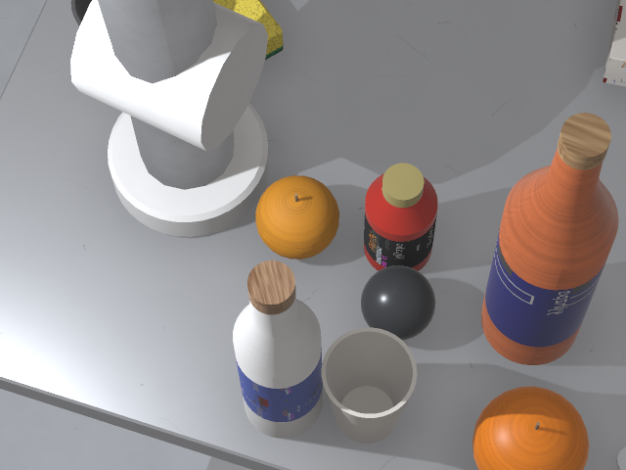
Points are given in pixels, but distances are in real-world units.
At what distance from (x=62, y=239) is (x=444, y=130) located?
322mm

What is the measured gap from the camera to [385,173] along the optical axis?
44.54 inches

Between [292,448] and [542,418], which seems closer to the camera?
[542,418]

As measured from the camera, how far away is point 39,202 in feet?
4.11

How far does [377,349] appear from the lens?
3.691 feet

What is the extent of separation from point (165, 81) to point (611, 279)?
1.292 ft

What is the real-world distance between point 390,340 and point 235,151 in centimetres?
22.1

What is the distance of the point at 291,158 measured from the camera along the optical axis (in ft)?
4.15

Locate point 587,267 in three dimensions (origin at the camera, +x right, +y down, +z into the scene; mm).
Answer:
(181, 22, 1026)

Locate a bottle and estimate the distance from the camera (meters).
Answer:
(278, 354), 1.025 meters

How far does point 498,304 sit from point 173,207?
0.27 meters

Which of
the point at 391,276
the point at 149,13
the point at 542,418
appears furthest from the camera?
the point at 391,276

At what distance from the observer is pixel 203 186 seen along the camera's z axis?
3.993 ft

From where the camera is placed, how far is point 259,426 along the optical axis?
1.16m

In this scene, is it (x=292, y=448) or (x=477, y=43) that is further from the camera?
(x=477, y=43)

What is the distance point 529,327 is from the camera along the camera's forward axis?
1.12m

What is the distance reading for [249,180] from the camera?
1.22m

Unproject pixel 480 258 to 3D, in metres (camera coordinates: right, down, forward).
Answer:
(0.132, 0.018, 1.226)
